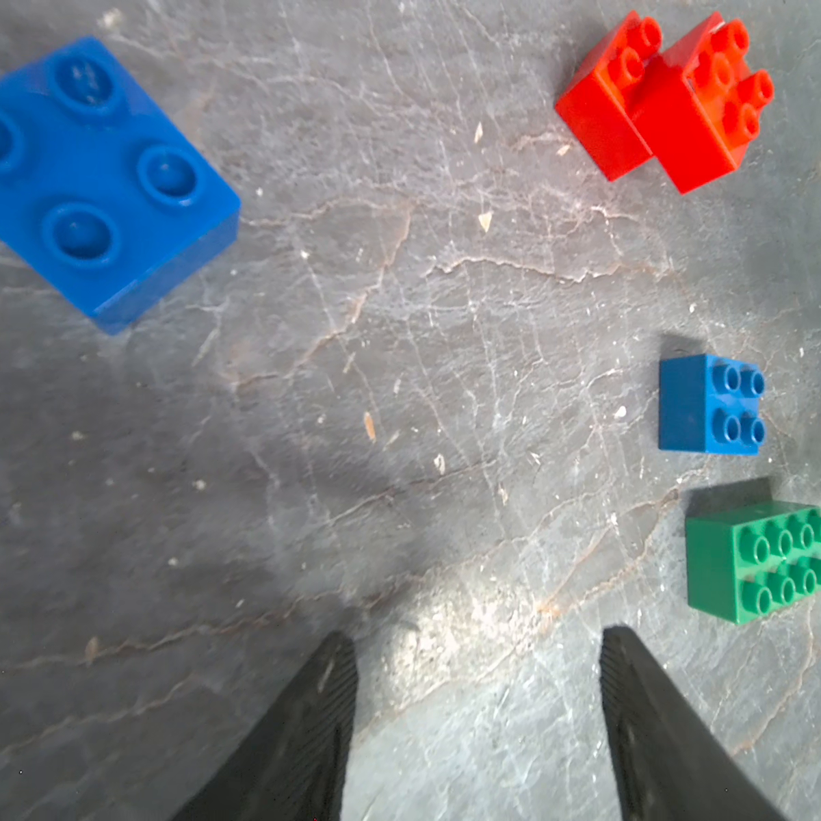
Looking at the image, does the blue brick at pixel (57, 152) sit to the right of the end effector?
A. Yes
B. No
B.

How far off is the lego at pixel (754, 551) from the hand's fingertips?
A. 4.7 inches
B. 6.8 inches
A.

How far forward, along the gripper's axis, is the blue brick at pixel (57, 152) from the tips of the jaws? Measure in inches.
0.7 inches

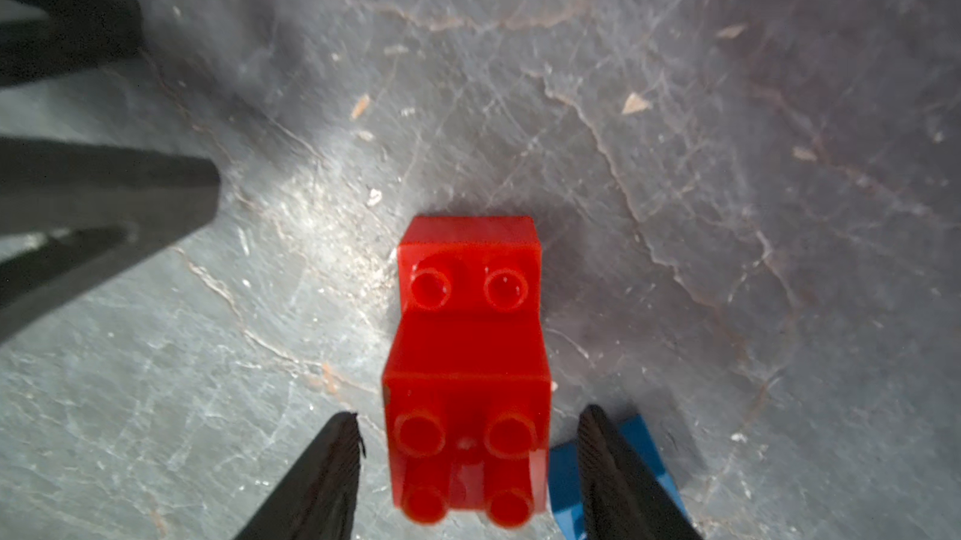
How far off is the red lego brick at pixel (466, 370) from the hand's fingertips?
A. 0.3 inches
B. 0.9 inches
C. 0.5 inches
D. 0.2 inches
B.

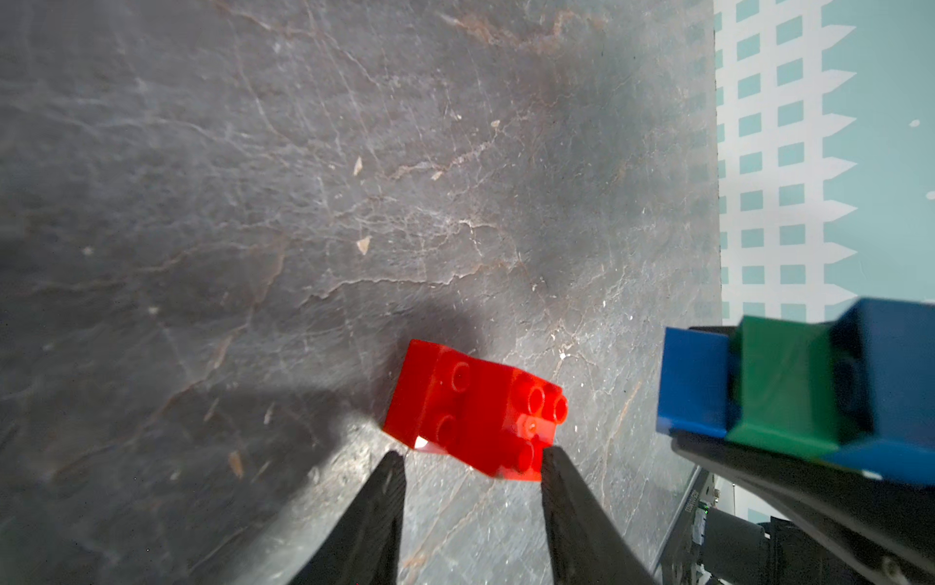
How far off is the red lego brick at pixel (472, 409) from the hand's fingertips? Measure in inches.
0.7 inches

